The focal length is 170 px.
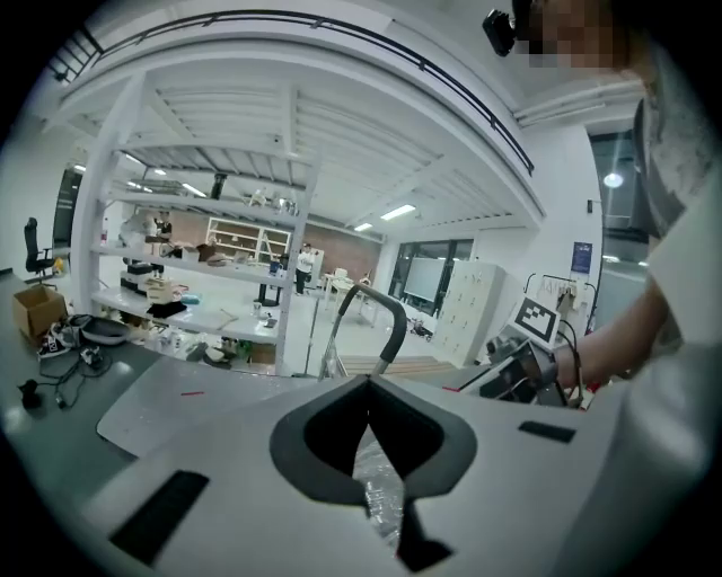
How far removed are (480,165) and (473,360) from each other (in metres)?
3.11

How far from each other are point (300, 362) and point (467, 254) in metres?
4.14

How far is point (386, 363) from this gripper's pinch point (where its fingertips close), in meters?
0.34

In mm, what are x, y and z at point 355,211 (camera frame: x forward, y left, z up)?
(4734, 231, 2347)

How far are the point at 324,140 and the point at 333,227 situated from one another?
10.715 feet

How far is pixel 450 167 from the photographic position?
1724 mm

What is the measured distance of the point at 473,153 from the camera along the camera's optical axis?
1304mm

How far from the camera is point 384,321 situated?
432.3 cm

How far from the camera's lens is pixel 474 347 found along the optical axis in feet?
8.75

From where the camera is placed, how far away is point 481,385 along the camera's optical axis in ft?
0.52

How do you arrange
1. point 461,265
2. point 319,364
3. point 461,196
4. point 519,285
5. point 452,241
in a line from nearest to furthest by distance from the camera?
point 319,364 → point 519,285 → point 461,196 → point 461,265 → point 452,241

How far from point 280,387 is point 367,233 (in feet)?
17.06

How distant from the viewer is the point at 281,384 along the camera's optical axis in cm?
86.3

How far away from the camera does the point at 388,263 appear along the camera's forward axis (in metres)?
5.53

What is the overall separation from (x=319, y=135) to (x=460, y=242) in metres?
3.86

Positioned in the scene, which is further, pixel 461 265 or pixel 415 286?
pixel 415 286

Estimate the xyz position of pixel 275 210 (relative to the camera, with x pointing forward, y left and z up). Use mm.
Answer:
(982, 573, 529)

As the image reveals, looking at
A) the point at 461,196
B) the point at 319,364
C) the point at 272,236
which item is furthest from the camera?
the point at 272,236

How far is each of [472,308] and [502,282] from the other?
75.6 cm

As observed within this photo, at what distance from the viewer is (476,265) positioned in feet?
8.98

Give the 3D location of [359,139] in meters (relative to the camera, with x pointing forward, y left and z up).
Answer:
(1.818, 0.060, 2.015)

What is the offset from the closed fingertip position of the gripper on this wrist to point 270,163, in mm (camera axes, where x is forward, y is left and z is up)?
(937, 734, 1043)

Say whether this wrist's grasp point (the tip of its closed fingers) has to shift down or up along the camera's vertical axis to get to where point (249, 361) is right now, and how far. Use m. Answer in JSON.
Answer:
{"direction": "down", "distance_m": 0.588}

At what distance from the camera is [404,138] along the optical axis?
164.0cm

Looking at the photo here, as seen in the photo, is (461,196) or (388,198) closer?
(461,196)

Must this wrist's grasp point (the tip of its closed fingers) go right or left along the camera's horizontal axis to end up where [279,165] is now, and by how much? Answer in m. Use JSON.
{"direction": "left", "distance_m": 0.670}

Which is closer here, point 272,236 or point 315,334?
point 315,334
